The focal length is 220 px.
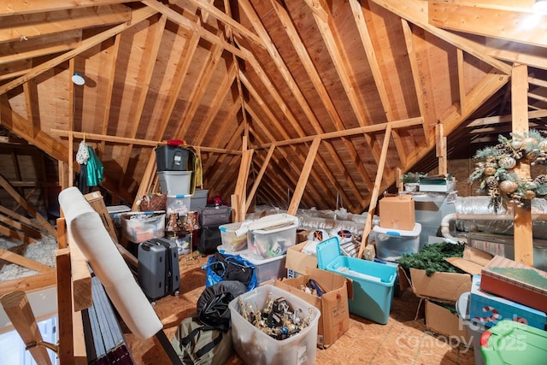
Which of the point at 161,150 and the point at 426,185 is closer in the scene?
the point at 426,185

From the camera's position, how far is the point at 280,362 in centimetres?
138

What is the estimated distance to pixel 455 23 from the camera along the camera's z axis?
214 cm

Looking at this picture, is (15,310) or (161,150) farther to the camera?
(161,150)

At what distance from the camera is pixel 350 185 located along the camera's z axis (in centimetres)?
464

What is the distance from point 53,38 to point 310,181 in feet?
15.0

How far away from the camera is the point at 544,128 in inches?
138

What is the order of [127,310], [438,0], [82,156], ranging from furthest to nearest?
1. [82,156]
2. [438,0]
3. [127,310]

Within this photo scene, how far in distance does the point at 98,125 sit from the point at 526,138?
5290mm

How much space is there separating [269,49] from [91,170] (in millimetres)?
3328

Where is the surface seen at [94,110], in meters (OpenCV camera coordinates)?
(-2.78, -1.12, 3.48)

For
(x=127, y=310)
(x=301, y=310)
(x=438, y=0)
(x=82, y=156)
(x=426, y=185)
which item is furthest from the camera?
(x=82, y=156)

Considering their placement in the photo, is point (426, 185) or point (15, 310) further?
point (426, 185)

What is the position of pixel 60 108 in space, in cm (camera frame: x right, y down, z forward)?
(-307, -107, 322)

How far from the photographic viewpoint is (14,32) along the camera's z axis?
2.12 meters

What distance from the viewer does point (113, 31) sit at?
2721mm

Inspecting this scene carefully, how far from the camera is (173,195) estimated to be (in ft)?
11.9

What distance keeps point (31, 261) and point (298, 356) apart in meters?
3.89

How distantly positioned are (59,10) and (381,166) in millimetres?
4244

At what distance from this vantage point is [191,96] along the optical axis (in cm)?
391

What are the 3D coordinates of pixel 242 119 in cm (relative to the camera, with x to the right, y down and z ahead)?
(-69, -139, 493)

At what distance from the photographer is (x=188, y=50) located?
127 inches

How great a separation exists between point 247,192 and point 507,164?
599 centimetres
